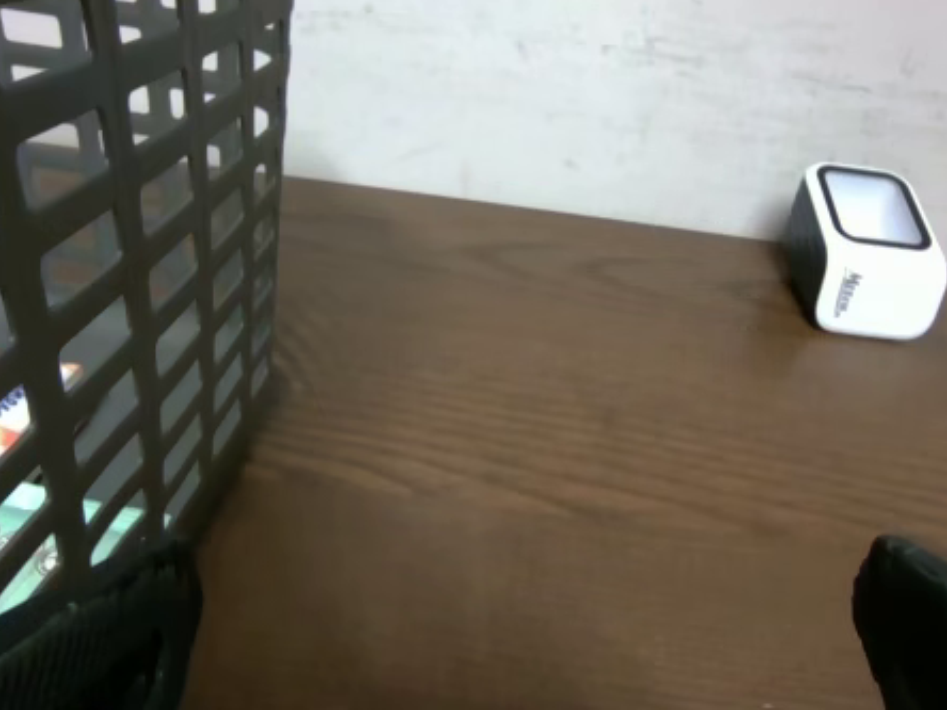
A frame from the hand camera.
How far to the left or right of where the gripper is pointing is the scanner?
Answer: Right 23.3 cm
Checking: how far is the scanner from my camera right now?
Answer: Approx. 46.6 cm
